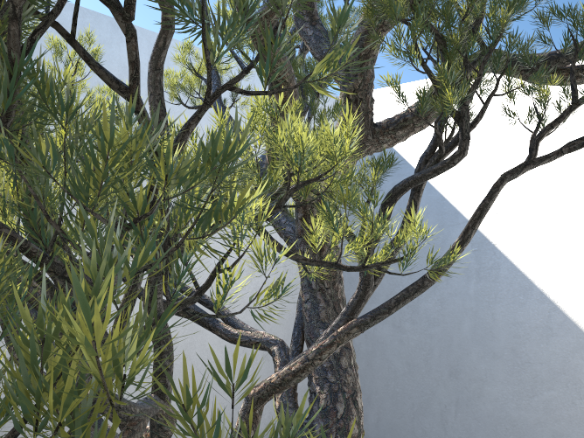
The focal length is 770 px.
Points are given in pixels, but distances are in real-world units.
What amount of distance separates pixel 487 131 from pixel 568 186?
2.40 feet

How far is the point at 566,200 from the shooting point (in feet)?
16.4

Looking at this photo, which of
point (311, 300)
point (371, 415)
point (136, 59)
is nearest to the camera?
point (136, 59)

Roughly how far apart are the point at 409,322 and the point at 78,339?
558cm

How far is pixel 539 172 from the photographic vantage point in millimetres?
5154

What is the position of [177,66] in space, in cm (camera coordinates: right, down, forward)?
(-78, -101, 533)

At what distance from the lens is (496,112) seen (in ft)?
17.9

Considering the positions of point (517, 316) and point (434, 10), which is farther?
point (517, 316)

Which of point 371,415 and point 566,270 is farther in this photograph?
point 371,415

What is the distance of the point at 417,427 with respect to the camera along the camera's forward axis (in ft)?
18.1

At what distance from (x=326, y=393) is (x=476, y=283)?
358 centimetres

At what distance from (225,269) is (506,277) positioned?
15.9 feet

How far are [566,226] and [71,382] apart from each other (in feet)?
16.6

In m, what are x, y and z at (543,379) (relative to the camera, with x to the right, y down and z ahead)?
(1.60, 1.02, 4.92)

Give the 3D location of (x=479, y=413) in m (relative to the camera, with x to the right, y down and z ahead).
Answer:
(1.27, 1.32, 5.19)

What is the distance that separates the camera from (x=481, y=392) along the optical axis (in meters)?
5.20

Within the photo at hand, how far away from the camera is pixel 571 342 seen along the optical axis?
483 centimetres

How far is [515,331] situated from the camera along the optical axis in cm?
510

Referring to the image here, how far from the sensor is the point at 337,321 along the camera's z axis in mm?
1538

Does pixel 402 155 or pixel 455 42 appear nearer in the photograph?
pixel 455 42

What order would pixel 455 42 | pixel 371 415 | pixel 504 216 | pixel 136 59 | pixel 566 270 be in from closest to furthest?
1. pixel 136 59
2. pixel 455 42
3. pixel 566 270
4. pixel 504 216
5. pixel 371 415

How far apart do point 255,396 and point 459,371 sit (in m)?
3.97

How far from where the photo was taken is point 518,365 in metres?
5.05
